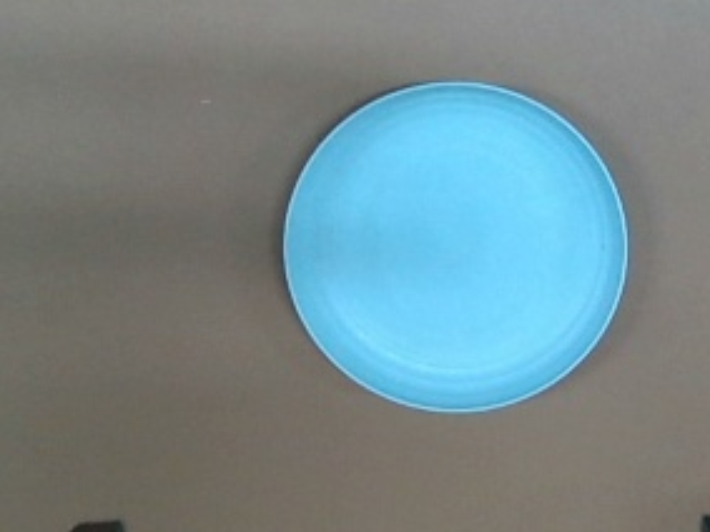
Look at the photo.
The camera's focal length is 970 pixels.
Q1. Based on this photo, what's the distance between the spot at pixel [375, 490] and the blue plate at pixel [452, 244]?
A1. Around 0.172m.

Q2. Say the depth of the blue plate at pixel [452, 244].
A2. Around 0.586m.

Q3. Please estimate how far the spot at pixel [249, 402] lies from the spot at pixel [299, 149].
A3. Around 0.166m.

